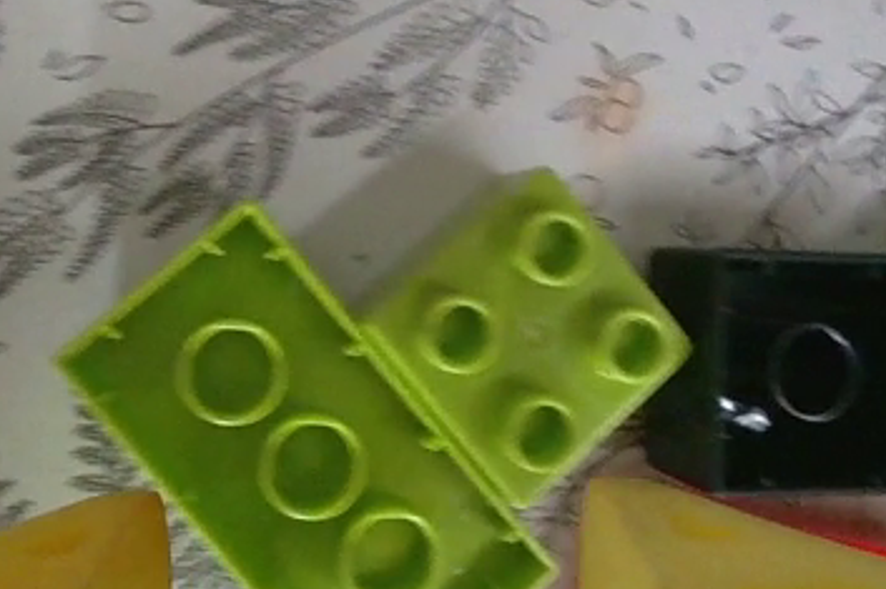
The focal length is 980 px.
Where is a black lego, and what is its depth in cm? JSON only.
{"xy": [786, 372], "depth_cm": 12.7}
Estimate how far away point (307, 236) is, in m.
0.14
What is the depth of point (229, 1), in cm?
13.8
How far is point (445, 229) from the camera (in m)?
0.14
